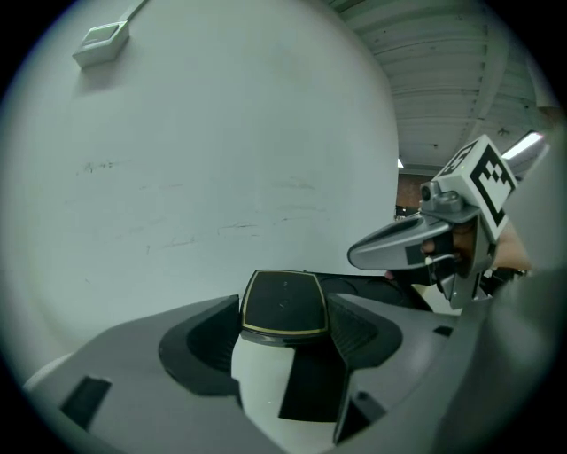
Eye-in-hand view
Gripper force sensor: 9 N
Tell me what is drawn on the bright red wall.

The wall is white rather than red, and it only has some faint dark marks and scuffs.

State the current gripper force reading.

9 N

how far apart the spot at (x=283, y=304) and point (x=276, y=216)
[mm] Tell me briefly.

I get 243 millimetres.

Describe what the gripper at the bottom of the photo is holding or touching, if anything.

It appears to be holding a dark, flat-topped object with a thin gold-coloured rim between its jaws.

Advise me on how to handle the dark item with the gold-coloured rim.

Grip it gently by its sides and keep it level, so that its top surface doesn't get scratched.

